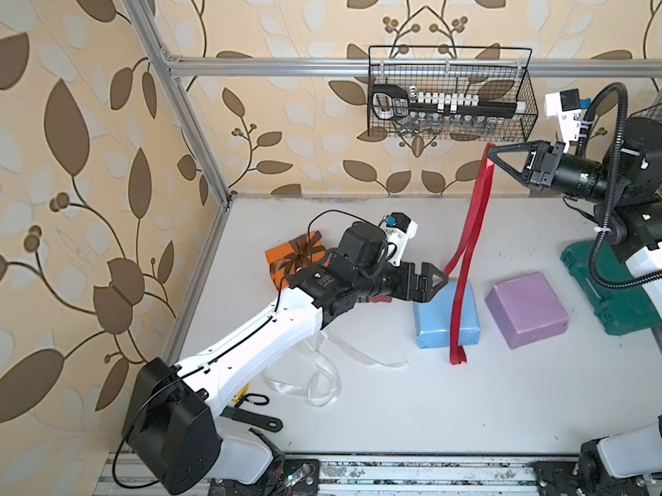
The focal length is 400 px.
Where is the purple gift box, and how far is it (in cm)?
(526, 309), 90.2 cm
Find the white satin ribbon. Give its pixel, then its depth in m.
(323, 384), 0.870 m
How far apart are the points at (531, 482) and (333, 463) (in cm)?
37.7
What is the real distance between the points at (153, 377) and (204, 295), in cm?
63.5
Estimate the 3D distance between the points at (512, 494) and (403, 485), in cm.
20.1
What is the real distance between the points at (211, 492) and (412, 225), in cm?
61.1
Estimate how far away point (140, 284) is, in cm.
88.8
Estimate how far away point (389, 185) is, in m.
1.239
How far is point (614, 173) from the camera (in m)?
0.486
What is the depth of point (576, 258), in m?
1.019
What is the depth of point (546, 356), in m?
0.939
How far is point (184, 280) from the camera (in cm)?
108.1
